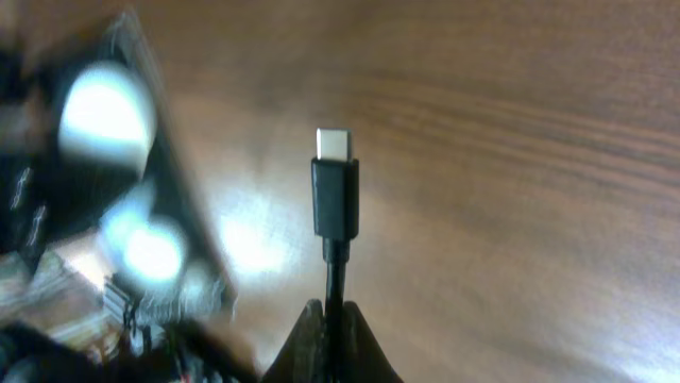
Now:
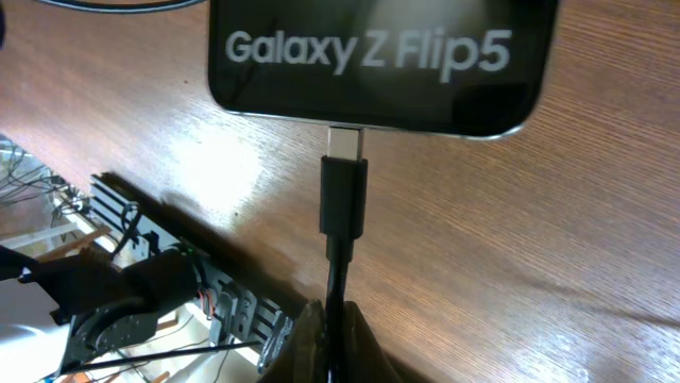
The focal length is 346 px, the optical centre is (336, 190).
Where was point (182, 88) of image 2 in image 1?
hidden
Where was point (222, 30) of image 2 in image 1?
moved
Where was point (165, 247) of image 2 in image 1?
[154, 336]
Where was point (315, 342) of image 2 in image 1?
on the gripper
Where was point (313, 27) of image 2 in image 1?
moved
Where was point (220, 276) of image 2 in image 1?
[195, 359]
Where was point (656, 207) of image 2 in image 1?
[483, 290]
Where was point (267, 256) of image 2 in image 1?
[233, 342]
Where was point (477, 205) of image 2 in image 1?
[368, 293]
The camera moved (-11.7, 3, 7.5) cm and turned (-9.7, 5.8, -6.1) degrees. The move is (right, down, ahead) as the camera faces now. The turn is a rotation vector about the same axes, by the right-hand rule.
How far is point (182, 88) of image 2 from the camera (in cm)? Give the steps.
Match in image 1: hidden, so can't triangulate
Estimated depth ≈ 37.5 cm
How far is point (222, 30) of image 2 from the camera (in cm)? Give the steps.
Match in image 1: it moved, so can't triangulate
Estimated depth ≈ 7.5 cm
